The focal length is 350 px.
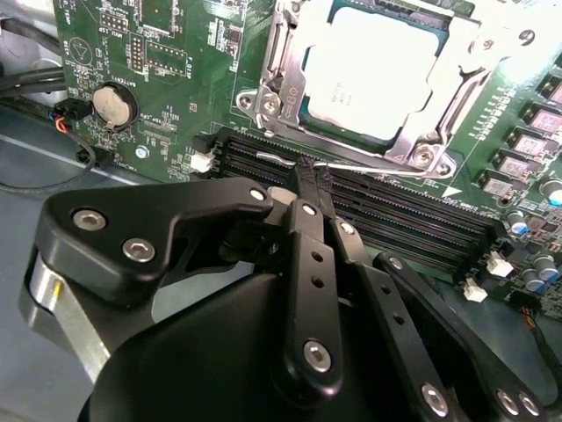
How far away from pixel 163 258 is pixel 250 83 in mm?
106

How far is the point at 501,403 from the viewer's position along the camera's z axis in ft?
0.24

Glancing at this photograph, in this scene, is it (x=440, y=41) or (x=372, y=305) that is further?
(x=440, y=41)

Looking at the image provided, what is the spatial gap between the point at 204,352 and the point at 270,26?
0.410 feet

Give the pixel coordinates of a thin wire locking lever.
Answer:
(378, 168)

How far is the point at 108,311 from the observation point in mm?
66

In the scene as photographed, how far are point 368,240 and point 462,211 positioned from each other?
4.7 cm

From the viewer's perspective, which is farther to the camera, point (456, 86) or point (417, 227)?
point (417, 227)

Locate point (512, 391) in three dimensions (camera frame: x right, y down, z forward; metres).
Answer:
(0.054, 0.042, 0.080)

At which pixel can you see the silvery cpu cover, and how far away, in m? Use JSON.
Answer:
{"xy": [465, 83], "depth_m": 0.129}

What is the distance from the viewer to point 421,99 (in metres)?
0.14

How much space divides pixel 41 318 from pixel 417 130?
13.9 cm

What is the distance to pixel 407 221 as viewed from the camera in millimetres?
173

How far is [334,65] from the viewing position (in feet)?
0.44

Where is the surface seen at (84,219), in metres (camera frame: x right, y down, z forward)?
(-0.040, 0.002, 0.071)

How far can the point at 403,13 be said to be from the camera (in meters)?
0.12

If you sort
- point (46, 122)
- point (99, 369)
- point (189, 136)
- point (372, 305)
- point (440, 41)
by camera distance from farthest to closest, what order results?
point (46, 122) > point (189, 136) > point (440, 41) > point (372, 305) > point (99, 369)

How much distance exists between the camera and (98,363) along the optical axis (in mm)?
61

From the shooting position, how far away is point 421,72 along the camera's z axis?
129 mm

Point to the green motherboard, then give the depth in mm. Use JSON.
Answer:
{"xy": [168, 53], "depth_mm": 156}
